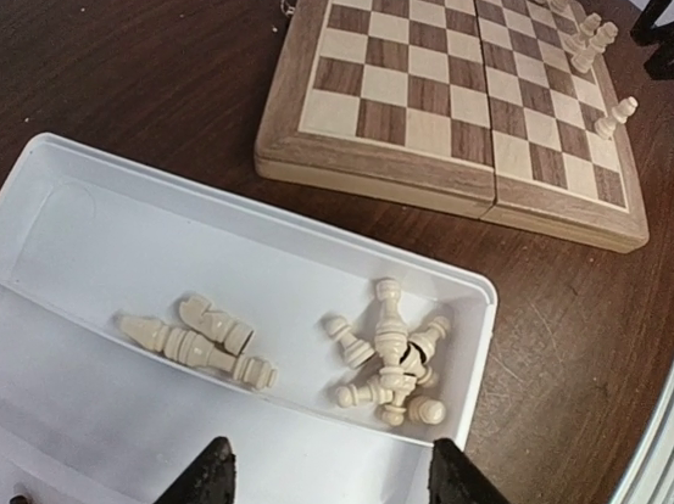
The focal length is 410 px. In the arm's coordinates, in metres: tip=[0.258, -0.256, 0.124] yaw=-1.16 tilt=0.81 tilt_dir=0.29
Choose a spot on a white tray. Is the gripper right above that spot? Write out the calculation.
White tray: at (92, 235)
Going straight down, the gripper lands at: (306, 431)
Gap right in the image ≈ -0.129 m
Gap up in the image ≈ 0.100 m
Image right, in the arm's axes = (cos(yaw), sin(yaw)) = (cos(-1.16), sin(-1.16)) = (0.399, -0.917)
Image up, in the arm's axes = (-sin(yaw), cos(yaw)) = (0.917, 0.399)
Move = gap right · image right + gap up · image up = -0.129 · (0.399, -0.917) + 0.100 · (0.917, 0.399) = (0.040, 0.158) m
Target = tip + move = (0.258, -0.256) + (0.040, 0.158) = (0.298, -0.098) m
Distance to move = √(0.040² + 0.158²) = 0.163 m
Lined up (within 0.02 m)? 0.163 ≥ 0.02, so no
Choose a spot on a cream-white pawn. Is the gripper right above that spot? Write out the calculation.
Cream-white pawn: at (619, 112)
Going straight down, the gripper lands at: (306, 431)
Gap right in the image ≈ 0.223 m
Gap up in the image ≈ 0.201 m
Image right, in the arm's axes = (cos(yaw), sin(yaw)) = (cos(-1.16), sin(-1.16)) = (0.399, -0.917)
Image up, in the arm's axes = (-sin(yaw), cos(yaw)) = (0.917, 0.399)
Move = gap right · image right + gap up · image up = 0.223 · (0.399, -0.917) + 0.201 · (0.917, 0.399) = (0.273, -0.124) m
Target = tip + move = (0.258, -0.256) + (0.273, -0.124) = (0.531, -0.380) m
Distance to move = √(0.273² + (-0.124)²) = 0.300 m
Lined up (within 0.02 m)? 0.300 ≥ 0.02, so no
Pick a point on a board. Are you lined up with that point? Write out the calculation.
Board: at (428, 89)
Going straight down, the gripper lands at: (306, 431)
Gap right in the image ≈ 0.072 m
Gap up in the image ≈ 0.205 m
Image right, in the arm's axes = (cos(yaw), sin(yaw)) = (cos(-1.16), sin(-1.16)) = (0.399, -0.917)
Image up, in the arm's axes = (-sin(yaw), cos(yaw)) = (0.917, 0.399)
Move = gap right · image right + gap up · image up = 0.072 · (0.399, -0.917) + 0.205 · (0.917, 0.399) = (0.217, 0.016) m
Target = tip + move = (0.258, -0.256) + (0.217, 0.016) = (0.475, -0.240) m
Distance to move = √(0.217² + 0.016²) = 0.218 m
Lined up (within 0.02 m)? 0.218 ≥ 0.02, so no
